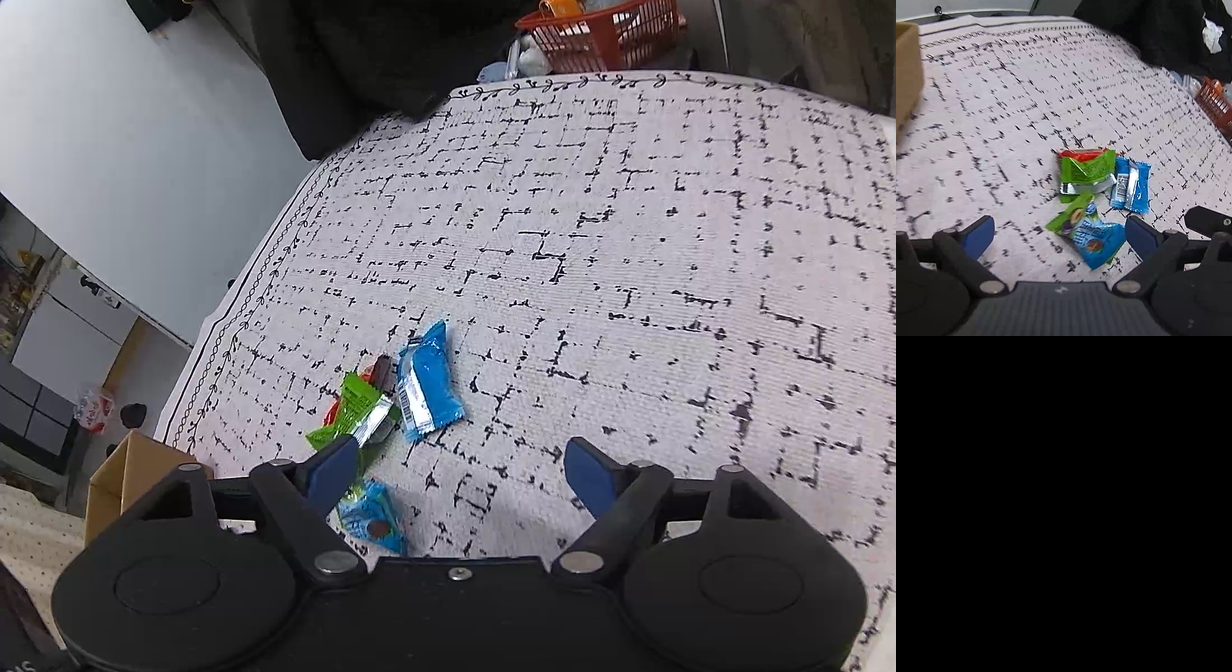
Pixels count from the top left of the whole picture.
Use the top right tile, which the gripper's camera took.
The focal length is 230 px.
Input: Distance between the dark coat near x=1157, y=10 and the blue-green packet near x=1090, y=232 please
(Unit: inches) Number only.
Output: 19
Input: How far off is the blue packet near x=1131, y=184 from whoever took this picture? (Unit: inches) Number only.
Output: 10
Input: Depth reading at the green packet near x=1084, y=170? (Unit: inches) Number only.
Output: 9
